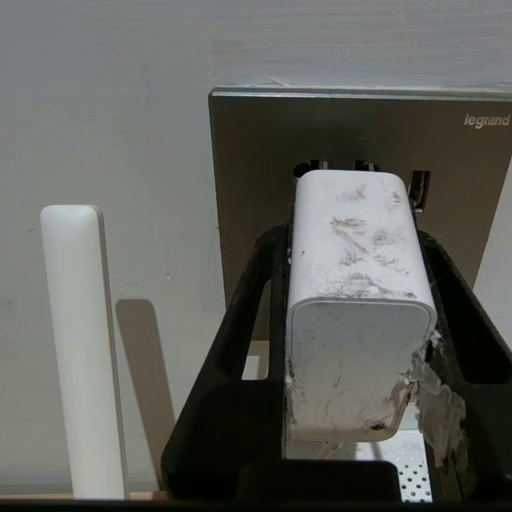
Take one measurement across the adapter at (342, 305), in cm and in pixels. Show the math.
Real span ≈ 3.0 cm
Opposite edges: (287, 303), (435, 309)
Span in the image = √((435 − 287)² + (309 − 303)²) = 148 px
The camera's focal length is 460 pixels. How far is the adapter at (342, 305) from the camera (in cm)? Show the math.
Depth = focal length × real span ÷ span in the image = 460 × 3.0 ÷ 148 = 9.3 cm
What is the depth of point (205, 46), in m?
0.12
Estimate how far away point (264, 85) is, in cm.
12.7
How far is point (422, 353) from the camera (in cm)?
10.0
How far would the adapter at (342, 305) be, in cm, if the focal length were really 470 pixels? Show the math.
Depth = focal length × real span ÷ span in the image = 470 × 3.0 ÷ 148 = 9.5 cm
